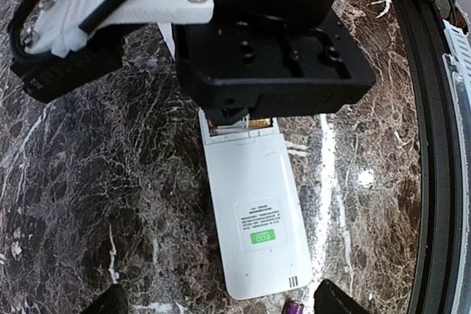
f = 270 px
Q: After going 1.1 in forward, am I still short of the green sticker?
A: yes
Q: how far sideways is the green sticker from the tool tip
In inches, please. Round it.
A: 1 in to the right
